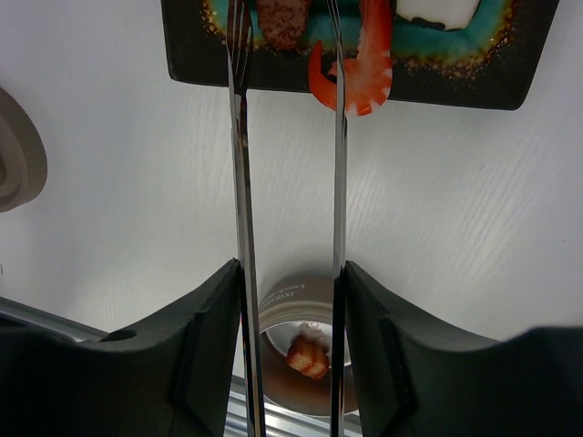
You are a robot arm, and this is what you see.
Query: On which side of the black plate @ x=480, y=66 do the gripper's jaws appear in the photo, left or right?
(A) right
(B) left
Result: B
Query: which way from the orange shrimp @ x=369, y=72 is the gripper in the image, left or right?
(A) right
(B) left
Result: B
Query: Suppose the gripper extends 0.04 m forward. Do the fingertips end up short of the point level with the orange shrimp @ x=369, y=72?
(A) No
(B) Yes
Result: B
